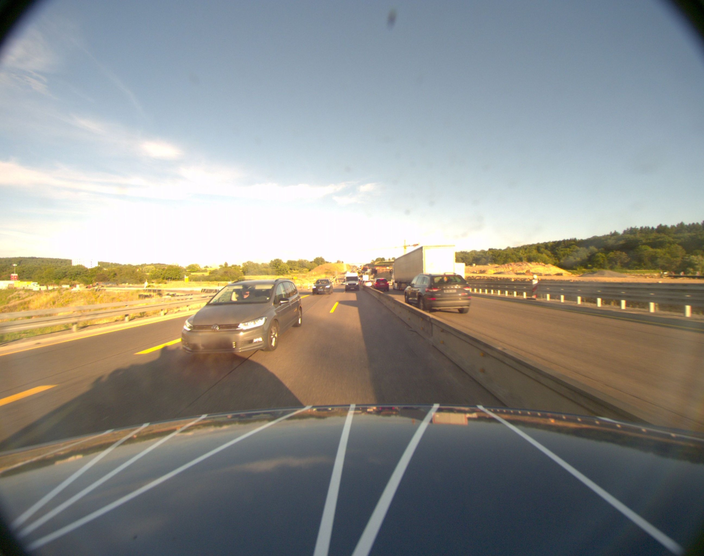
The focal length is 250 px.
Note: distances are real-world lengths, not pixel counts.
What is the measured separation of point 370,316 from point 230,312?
6.35 metres

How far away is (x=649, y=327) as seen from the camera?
711 cm

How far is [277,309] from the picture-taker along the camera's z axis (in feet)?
19.7

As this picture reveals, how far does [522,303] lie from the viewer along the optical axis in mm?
13660

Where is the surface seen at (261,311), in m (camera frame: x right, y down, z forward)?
(-2.06, 0.68, 5.53)

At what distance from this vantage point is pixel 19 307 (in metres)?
62.7

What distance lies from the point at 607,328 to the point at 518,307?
485 centimetres

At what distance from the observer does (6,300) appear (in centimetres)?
6883

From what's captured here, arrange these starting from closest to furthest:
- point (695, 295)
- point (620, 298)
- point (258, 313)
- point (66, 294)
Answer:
point (258, 313) → point (695, 295) → point (620, 298) → point (66, 294)

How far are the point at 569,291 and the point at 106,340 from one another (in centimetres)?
1945

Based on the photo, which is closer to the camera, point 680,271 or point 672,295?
point 672,295

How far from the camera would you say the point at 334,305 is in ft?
52.0

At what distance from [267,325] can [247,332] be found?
1.53ft

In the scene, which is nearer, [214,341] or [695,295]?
[214,341]

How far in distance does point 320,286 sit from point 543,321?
20292 millimetres

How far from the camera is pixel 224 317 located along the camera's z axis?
16.9 ft

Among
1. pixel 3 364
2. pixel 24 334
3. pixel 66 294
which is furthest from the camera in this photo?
pixel 66 294

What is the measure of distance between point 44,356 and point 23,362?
1.51 ft

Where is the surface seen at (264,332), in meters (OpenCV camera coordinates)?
(-1.83, 1.06, 5.07)

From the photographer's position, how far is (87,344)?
24.5 ft

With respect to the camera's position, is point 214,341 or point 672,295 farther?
point 672,295

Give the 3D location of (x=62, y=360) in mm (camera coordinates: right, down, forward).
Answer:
(-6896, 1897, 5860)

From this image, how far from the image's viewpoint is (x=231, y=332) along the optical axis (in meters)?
4.70
